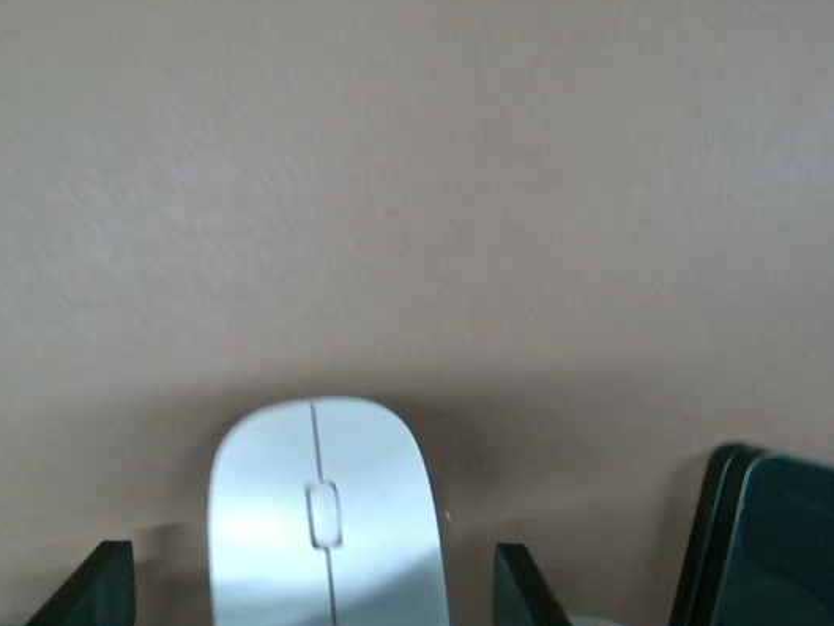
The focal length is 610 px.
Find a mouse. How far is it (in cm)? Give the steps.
Position in the image: (325, 555)
Endpoints: (208, 560), (441, 543)
Apparent span = √((441 - 208)² + (560 - 543)²) = 234 px
Real span ≈ 5.7 cm
Distance from the camera = focal length · real span / apparent span = 610 · 5.7 / 234 = 14.9 cm
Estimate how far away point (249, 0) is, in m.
0.17
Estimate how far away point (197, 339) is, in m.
0.17
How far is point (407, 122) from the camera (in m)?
0.17
